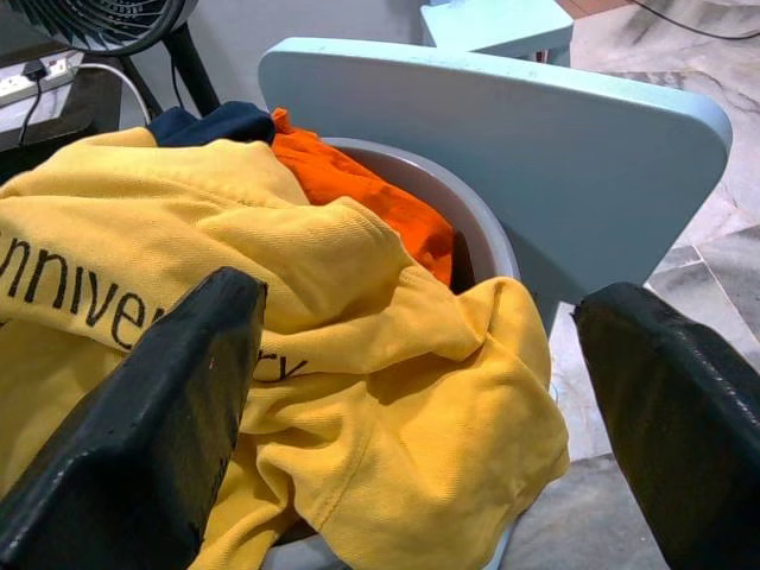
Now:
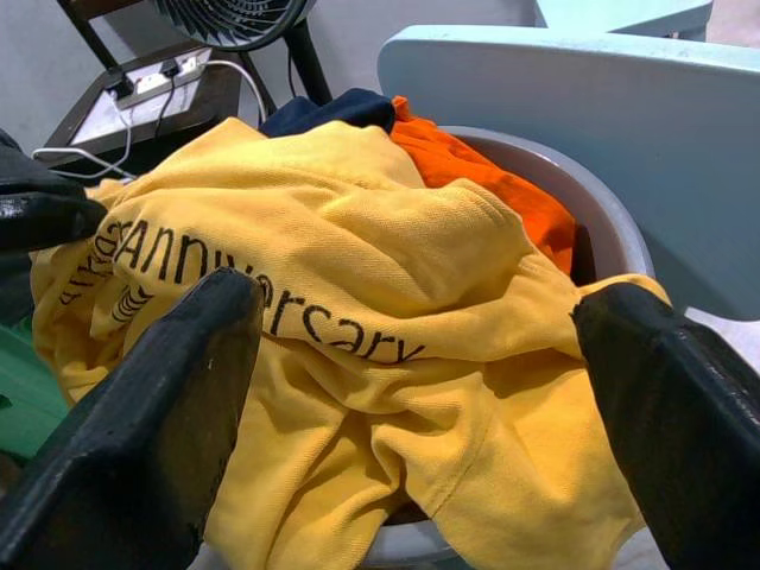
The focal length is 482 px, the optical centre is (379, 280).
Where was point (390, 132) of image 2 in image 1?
[270, 145]
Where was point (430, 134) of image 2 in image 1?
[311, 147]
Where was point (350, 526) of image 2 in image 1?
[239, 552]
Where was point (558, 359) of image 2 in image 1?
[436, 362]
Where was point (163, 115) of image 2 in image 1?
[28, 122]
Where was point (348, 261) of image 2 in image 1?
hidden
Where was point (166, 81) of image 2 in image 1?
[31, 84]
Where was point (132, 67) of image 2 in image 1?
out of view
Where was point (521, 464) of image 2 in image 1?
[404, 468]
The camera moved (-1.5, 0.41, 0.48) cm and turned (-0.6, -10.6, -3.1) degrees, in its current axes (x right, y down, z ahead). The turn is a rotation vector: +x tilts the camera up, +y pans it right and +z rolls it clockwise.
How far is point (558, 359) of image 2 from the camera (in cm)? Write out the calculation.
In image 1: (436, 362)
Lens distortion: small
Without the rotation = (436, 362) rotated by (0.6, 10.6, 3.1) degrees = (525, 365)
Disparity in x = 525 - 558 = -33 px
Pixels from centre = 525 - 379 = 146 px
Depth = (focal length × move right - pixels from centre × move ahead) / disparity = (482 × (-1.5) - 146 × 0.48) / (-33) = (-723 - 70.08) / (-33) = -793.08 / (-33) = 24.0 cm
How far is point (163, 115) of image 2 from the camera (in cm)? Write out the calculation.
In image 1: (28, 122)
Lens distortion: small
Without the rotation = (28, 122) rotated by (0.6, 10.6, 3.1) degrees = (156, 118)
Disparity in x = 156 - 163 = -7 px, too small to triangulate
Estimated depth ≈ 93.6 cm
